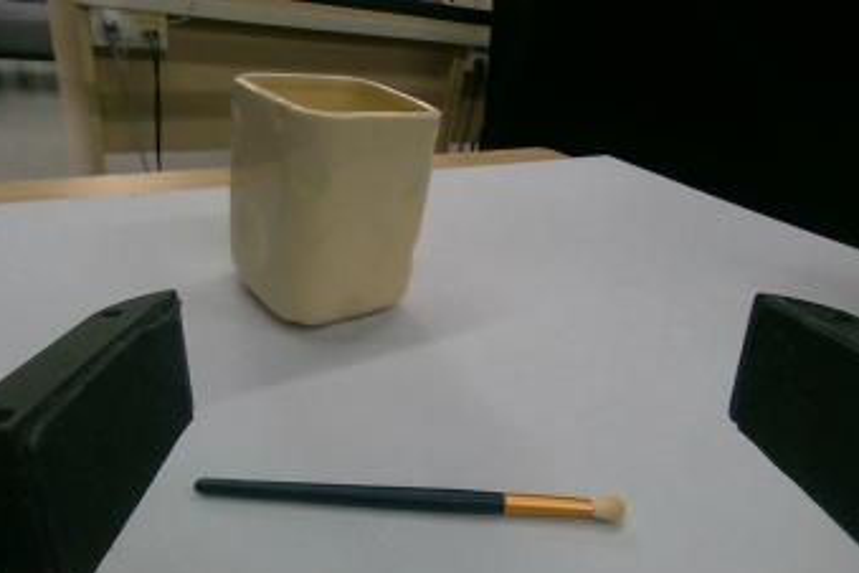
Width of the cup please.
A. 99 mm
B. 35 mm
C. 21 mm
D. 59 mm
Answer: A.
